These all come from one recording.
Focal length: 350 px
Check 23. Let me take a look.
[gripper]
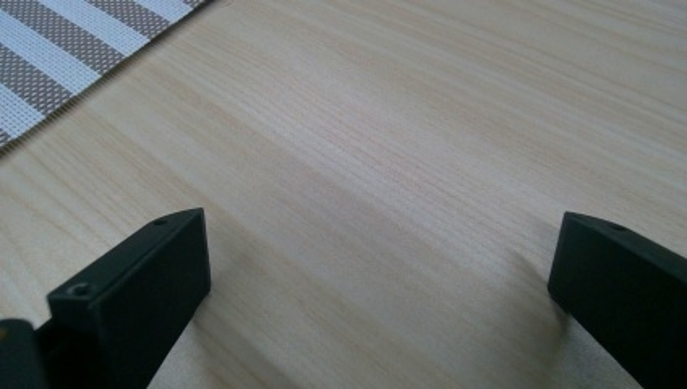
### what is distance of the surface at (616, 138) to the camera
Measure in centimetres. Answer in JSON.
{"answer_cm": 12.3}

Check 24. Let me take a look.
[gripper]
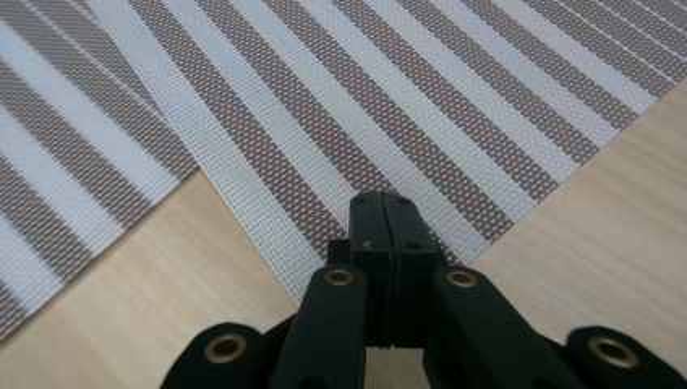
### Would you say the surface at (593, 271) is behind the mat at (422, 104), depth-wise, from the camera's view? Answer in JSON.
{"answer": false}

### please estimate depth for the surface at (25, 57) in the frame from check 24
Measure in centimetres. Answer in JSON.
{"answer_cm": 14.9}

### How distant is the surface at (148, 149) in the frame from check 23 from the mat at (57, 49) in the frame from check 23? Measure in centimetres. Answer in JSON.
{"answer_cm": 6.5}

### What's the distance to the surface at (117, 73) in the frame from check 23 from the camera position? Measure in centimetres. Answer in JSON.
{"answer_cm": 13.4}

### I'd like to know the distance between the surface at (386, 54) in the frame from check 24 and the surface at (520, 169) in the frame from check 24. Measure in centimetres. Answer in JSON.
{"answer_cm": 7.1}

